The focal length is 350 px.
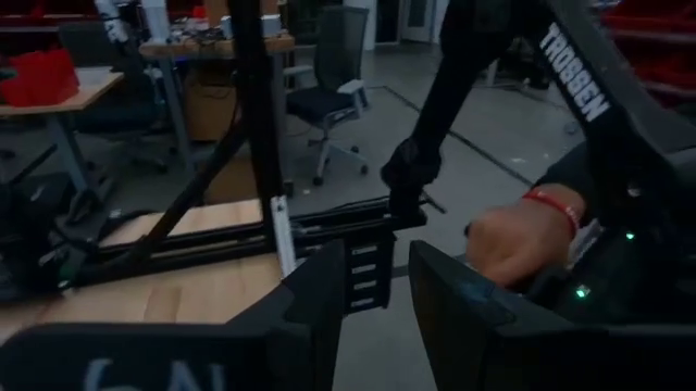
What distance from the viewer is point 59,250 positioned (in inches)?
21.75

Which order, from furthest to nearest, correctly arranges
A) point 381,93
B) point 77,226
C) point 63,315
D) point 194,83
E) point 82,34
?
1. point 381,93
2. point 82,34
3. point 194,83
4. point 77,226
5. point 63,315

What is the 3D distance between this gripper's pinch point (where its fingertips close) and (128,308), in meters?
0.54

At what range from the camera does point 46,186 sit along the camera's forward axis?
7.626 feet

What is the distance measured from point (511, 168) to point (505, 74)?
313.4 cm

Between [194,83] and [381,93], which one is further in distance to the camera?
[381,93]

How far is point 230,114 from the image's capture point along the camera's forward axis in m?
2.15

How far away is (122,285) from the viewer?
549mm

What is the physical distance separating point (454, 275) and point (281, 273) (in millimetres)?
524

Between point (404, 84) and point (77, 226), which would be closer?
point (77, 226)

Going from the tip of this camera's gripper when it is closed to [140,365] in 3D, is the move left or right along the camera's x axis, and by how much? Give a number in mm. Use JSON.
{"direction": "left", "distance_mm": 31}

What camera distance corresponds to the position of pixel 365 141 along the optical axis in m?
3.51

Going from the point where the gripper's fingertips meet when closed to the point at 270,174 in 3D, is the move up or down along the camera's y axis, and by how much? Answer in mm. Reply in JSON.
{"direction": "up", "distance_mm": 57}

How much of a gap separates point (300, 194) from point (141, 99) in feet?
4.86

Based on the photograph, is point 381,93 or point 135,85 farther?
point 381,93

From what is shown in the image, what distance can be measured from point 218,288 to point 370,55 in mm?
6623

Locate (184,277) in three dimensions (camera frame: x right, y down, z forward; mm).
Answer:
(-267, 126, 564)

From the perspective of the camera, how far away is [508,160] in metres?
3.30

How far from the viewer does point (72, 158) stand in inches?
87.03

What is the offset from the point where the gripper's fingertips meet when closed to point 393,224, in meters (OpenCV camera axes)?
(0.071, 0.029, 0.560)

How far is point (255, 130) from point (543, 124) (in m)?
4.47

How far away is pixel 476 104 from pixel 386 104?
1.26 m

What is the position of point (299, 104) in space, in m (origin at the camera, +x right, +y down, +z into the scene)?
(-0.388, -0.719, 2.685)

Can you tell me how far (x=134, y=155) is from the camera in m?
3.18

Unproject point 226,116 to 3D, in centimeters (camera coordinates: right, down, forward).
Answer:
(-75.9, -50.5, 215.5)

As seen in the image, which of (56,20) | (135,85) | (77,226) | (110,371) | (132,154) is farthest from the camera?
(56,20)

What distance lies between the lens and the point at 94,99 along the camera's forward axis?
185.2 cm
